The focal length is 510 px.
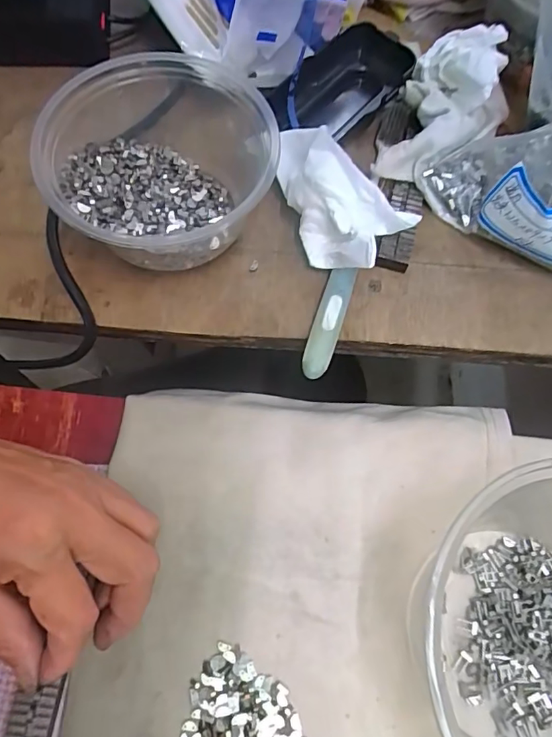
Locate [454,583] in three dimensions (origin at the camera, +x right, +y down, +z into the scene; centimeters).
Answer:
(9.1, 11.0, 26.1)

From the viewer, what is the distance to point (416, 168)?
29.0 centimetres

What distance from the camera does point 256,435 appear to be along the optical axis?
281 mm

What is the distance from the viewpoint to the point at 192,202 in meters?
0.28

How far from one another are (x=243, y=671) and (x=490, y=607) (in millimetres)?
126

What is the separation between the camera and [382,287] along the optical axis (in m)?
0.28

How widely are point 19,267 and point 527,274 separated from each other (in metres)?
0.28

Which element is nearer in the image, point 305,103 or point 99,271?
point 99,271

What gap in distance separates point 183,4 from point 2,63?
13.0 centimetres

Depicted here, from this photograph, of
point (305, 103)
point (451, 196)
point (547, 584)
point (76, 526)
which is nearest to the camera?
point (76, 526)

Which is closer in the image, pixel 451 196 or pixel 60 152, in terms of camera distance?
pixel 60 152

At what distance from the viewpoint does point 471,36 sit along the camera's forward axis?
0.930 ft

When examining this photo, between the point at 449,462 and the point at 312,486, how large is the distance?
0.08 m

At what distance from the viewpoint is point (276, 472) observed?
0.27 metres

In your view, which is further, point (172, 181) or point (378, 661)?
point (172, 181)

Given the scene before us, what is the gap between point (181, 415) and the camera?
28.7 centimetres

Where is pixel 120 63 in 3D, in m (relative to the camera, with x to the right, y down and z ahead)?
(-0.079, -0.154, 0.257)

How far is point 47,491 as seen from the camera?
8.33 inches

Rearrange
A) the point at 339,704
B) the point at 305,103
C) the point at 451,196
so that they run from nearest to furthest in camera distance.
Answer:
1. the point at 339,704
2. the point at 451,196
3. the point at 305,103

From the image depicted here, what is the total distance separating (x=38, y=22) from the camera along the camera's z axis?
286 millimetres

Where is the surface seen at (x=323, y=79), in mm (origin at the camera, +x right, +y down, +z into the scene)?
(30, -181, 318)

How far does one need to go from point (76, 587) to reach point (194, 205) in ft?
0.63

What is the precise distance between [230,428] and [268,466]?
0.03m
